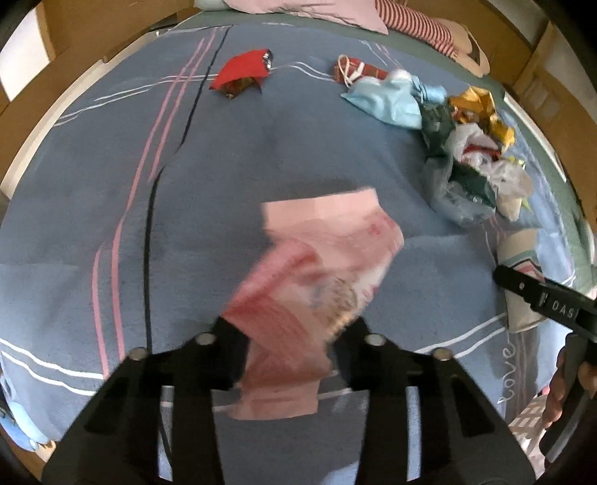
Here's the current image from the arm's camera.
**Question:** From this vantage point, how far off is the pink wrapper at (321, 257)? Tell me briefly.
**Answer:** The distance from the camera to the pink wrapper at (321, 257) is 100 millimetres.

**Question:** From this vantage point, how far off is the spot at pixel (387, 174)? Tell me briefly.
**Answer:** The distance from the camera to the spot at pixel (387, 174) is 173 millimetres.

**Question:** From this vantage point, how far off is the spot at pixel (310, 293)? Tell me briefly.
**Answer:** The distance from the camera to the spot at pixel (310, 293) is 90 millimetres.

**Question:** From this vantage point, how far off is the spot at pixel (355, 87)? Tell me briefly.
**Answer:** The distance from the camera to the spot at pixel (355, 87) is 198 millimetres.

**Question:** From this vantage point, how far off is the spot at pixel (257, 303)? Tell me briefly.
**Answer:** The distance from the camera to the spot at pixel (257, 303) is 88 millimetres.

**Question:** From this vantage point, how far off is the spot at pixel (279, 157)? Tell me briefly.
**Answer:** The distance from the camera to the spot at pixel (279, 157) is 164 millimetres.

